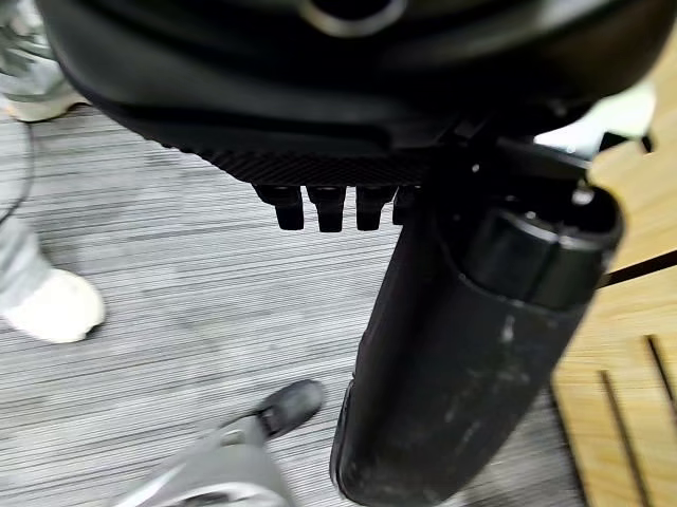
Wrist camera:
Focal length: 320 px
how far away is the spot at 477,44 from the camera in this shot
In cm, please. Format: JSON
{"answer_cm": 4.2}

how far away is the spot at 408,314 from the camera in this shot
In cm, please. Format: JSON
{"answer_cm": 6.2}

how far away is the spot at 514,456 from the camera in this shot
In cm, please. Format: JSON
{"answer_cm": 60.6}

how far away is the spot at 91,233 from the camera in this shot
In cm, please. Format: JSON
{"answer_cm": 62.5}

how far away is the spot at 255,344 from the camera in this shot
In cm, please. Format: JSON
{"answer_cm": 60.3}

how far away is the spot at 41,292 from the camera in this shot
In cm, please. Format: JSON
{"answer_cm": 55.2}

